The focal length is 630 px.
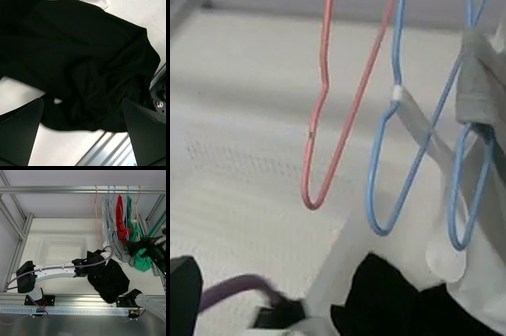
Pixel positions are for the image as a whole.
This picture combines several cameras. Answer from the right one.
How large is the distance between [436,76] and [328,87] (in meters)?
0.145

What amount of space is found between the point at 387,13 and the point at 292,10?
0.185 meters

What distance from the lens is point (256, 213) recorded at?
764 mm

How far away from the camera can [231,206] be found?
78.3 centimetres

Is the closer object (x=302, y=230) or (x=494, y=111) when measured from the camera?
(x=494, y=111)

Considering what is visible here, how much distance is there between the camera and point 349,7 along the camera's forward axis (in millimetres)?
961

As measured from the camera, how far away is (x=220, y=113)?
0.905 meters

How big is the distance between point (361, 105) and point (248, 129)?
18.3 centimetres

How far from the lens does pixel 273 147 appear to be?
2.327 ft

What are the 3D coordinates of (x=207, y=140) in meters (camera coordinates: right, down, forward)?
(-0.154, -0.032, 0.765)

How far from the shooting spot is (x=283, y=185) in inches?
29.51

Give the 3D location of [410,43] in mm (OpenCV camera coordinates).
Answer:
(102, -172, 881)

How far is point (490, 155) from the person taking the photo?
367mm

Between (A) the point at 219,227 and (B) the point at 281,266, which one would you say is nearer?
(B) the point at 281,266

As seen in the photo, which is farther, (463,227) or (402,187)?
(402,187)

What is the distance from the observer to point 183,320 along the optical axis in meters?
0.139

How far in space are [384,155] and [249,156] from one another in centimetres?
16.2
